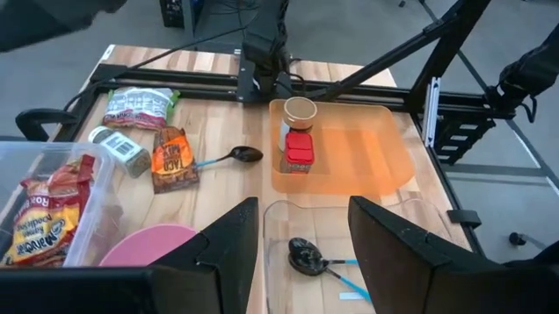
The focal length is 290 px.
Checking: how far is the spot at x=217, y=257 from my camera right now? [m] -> 0.061
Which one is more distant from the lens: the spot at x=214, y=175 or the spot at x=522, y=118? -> spot at x=522, y=118
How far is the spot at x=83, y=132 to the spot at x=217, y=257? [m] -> 0.613
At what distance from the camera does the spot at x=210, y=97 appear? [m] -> 0.649
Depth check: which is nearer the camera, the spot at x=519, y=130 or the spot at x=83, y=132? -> spot at x=83, y=132
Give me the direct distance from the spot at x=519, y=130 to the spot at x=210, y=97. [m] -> 2.379
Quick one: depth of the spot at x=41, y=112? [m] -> 0.519
